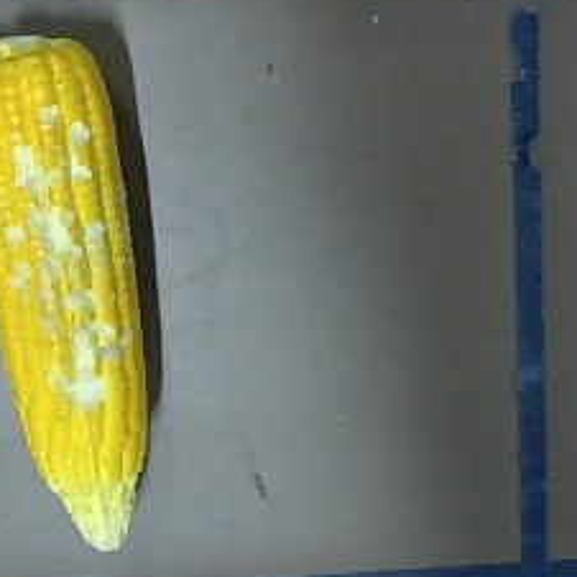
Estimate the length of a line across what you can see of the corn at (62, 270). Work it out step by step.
Real size ≈ 18.4 cm
Endpoints: (15, 35), (117, 546)
Size in pixels = sqrt((117 - 15)^2 + (546 - 35)^2) = 521 px
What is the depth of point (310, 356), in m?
0.430
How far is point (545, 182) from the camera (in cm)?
41.3
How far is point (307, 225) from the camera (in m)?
0.417
